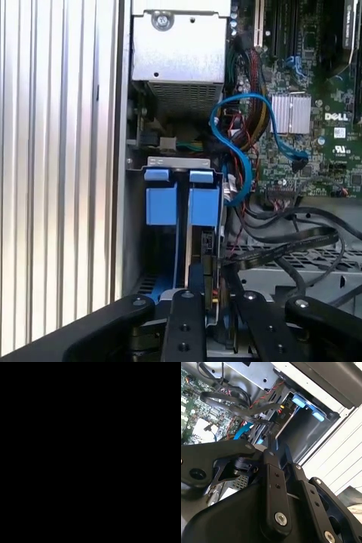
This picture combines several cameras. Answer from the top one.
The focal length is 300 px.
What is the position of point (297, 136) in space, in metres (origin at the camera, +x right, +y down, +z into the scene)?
(0.133, -0.050, 0.339)

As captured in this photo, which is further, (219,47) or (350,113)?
(350,113)

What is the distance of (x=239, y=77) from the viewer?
1.055 ft

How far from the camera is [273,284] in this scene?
267 mm

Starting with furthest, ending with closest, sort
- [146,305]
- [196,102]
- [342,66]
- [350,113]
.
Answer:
1. [350,113]
2. [342,66]
3. [196,102]
4. [146,305]

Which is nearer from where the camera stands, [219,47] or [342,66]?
[219,47]

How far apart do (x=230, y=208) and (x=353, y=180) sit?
0.15 m

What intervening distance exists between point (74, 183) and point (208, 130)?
176 mm

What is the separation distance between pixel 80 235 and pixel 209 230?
214 mm

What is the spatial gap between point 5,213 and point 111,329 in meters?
0.34

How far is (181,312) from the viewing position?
95mm

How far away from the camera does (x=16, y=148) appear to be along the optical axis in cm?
36.8

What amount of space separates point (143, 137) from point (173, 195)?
0.05m

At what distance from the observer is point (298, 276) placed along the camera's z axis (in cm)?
26.4

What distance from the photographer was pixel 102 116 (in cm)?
36.9

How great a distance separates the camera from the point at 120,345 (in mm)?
94

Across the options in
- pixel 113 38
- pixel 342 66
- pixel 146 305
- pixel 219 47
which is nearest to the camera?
pixel 146 305

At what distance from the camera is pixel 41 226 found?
369 mm

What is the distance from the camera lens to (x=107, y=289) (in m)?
0.37

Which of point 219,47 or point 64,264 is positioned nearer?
point 219,47

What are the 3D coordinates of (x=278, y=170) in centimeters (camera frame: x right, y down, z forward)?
(11.1, -1.3, 34.1)

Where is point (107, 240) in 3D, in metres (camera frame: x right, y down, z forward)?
(-0.091, 0.073, 0.370)

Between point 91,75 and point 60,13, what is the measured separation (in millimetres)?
85
